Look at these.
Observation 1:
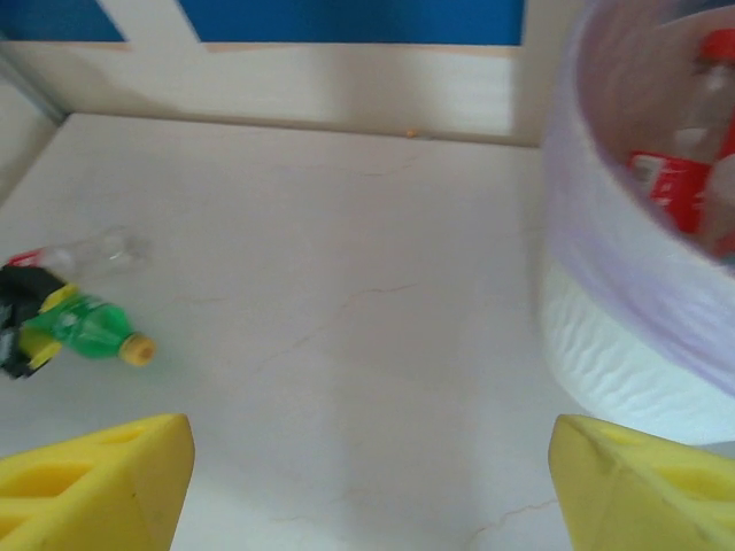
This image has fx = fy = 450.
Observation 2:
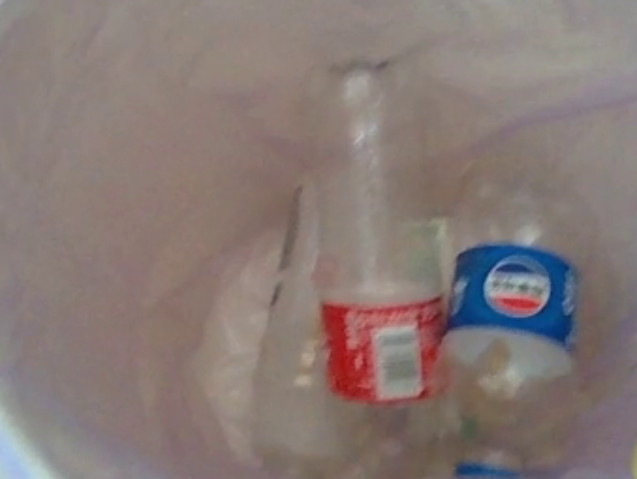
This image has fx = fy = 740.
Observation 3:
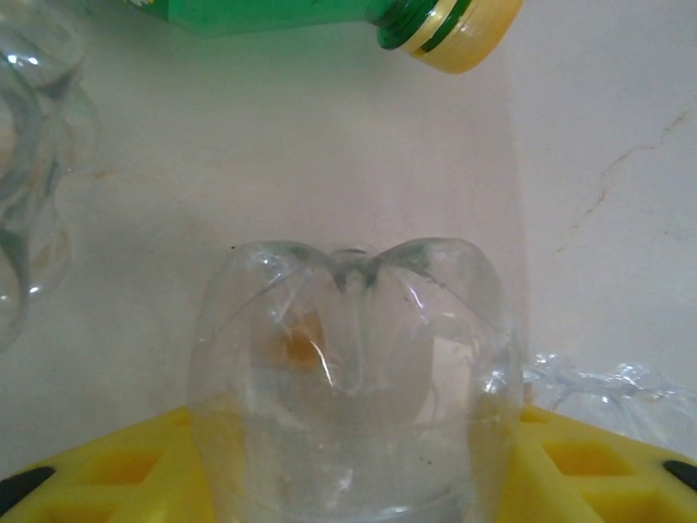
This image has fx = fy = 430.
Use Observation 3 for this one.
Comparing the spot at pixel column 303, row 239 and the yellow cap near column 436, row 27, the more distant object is the spot at pixel column 303, row 239.
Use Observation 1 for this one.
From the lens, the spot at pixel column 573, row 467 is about 8 centimetres away.
